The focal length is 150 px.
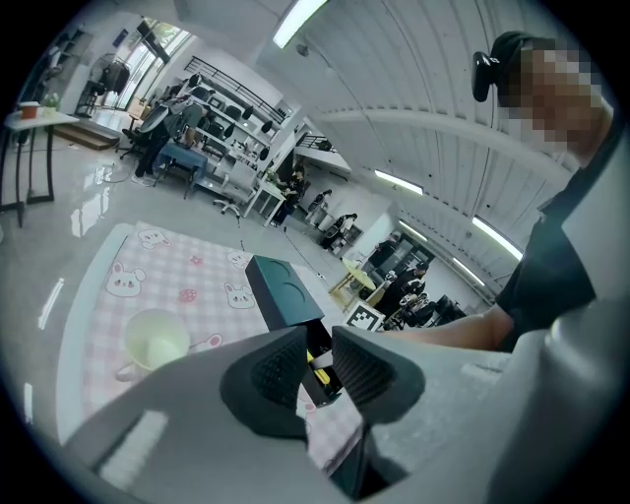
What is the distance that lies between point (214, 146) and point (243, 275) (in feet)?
11.887

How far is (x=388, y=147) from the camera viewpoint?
2.363 metres

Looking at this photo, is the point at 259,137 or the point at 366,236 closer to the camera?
the point at 259,137

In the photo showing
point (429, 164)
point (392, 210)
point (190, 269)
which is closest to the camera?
point (190, 269)

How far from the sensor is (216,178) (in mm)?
2639

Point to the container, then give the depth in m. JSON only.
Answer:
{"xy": [296, 307], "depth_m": 0.365}

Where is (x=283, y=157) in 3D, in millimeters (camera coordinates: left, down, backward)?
(1187, -3310, -4543)

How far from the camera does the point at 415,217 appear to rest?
4126 mm

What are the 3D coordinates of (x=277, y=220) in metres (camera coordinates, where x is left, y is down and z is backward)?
(0.970, -0.822, -3.460)

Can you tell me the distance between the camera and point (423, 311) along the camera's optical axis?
111.89 inches

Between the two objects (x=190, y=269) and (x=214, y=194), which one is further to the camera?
(x=214, y=194)

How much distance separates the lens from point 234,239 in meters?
1.917

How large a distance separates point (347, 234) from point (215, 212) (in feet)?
11.953

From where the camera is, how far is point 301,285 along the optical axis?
0.466 m

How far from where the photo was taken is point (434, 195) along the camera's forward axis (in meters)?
2.532

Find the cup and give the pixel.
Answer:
(157, 341)

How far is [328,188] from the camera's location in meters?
5.020

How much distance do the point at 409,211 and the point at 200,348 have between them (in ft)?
17.000

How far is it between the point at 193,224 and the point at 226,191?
2.981 ft
